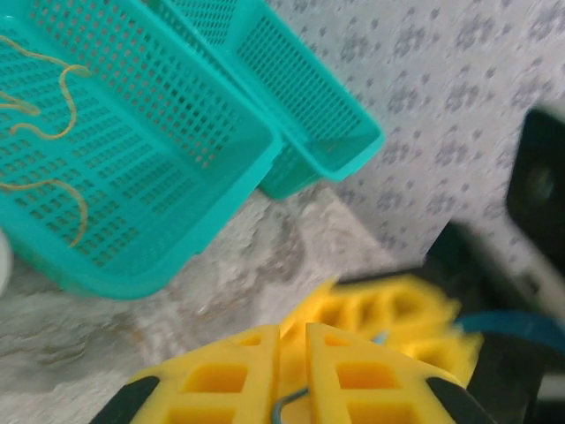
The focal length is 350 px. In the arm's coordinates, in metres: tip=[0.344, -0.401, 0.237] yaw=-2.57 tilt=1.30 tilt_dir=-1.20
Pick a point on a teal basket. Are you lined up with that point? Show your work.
Teal basket: at (168, 149)
Spot straight below the gripper: below the picture
Gap right in the picture ≈ -0.037 m
Gap up in the picture ≈ 0.295 m
Picture right, in the arm's axes = (cos(yaw), sin(yaw)) = (cos(-2.57), sin(-2.57)) = (-0.841, -0.541)
Picture up, in the arm's axes = (-sin(yaw), cos(yaw)) = (0.541, -0.841)
Move = gap right × picture right + gap up × picture up = -0.037 × (-0.841, -0.541) + 0.295 × (0.541, -0.841) = (0.191, -0.228) m
Target = tip + move = (0.344, -0.401) + (0.191, -0.228) = (0.535, -0.629) m
Length of the move = √(0.191² + (-0.228)²) = 0.297 m
Lined up (within 0.02 m)? 0.297 ≥ 0.02, so no
